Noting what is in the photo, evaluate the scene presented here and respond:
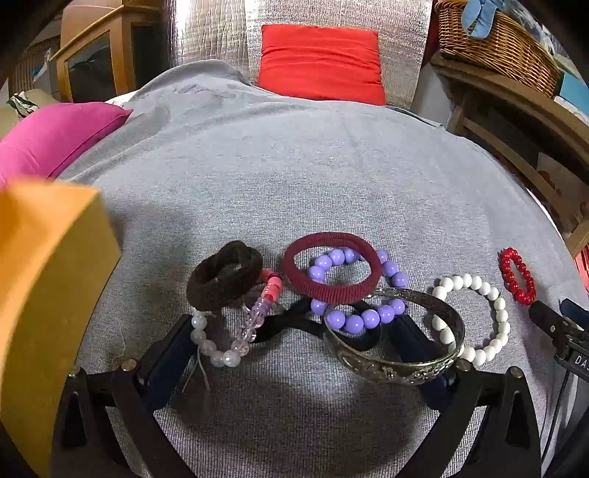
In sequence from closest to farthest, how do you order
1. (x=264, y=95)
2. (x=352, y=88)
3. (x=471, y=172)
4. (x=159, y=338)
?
(x=159, y=338) → (x=471, y=172) → (x=264, y=95) → (x=352, y=88)

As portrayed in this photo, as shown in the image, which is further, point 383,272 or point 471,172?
point 471,172

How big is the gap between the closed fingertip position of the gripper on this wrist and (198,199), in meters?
0.101

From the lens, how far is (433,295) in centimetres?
10.0

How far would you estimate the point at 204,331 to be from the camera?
0.088 metres

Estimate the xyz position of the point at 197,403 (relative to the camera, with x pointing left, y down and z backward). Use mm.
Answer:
(40, 62, -71)

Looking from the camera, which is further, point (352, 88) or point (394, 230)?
point (352, 88)

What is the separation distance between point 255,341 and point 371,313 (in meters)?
0.050

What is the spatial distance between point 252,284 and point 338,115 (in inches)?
12.92

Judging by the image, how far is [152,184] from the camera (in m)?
0.165

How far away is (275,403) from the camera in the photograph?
72 mm

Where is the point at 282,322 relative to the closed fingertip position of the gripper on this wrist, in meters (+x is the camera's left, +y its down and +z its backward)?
(0.005, -0.006, 0.040)

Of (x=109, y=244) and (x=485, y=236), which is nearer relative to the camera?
(x=109, y=244)

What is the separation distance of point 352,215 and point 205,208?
9.7cm

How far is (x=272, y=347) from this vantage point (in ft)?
0.285

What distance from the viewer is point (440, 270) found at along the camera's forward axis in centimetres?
11.2

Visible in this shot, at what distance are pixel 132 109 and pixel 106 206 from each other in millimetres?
243

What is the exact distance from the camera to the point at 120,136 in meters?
0.228

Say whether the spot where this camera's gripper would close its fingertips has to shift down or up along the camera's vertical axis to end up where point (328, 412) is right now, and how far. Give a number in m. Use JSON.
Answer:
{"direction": "down", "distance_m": 0.026}

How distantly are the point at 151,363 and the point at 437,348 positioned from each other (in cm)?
10.4

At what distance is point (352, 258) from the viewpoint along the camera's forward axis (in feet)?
0.375

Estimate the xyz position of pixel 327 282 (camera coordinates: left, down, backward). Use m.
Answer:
(-0.016, 0.015, -0.109)

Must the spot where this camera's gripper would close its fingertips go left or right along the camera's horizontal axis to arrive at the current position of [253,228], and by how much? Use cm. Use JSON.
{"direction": "left", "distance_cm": 2.3}

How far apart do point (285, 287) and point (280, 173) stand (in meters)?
0.103

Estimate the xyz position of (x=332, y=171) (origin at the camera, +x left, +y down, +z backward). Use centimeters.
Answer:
(-3.2, -6.6, -17.6)

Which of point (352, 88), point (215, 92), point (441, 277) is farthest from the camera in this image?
point (352, 88)

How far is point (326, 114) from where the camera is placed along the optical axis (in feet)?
1.011
